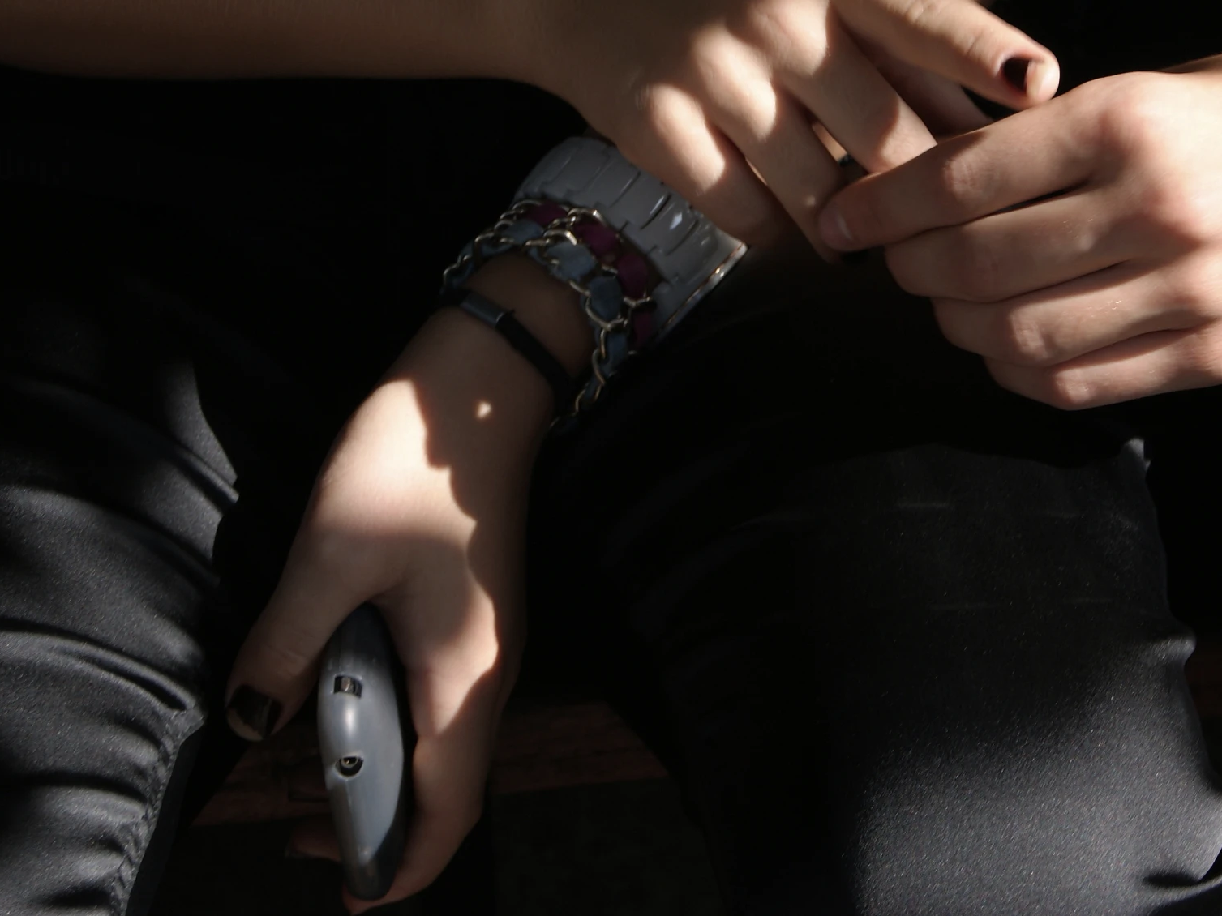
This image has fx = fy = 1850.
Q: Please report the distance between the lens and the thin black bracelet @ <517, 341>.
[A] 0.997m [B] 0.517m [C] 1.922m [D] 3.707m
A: B
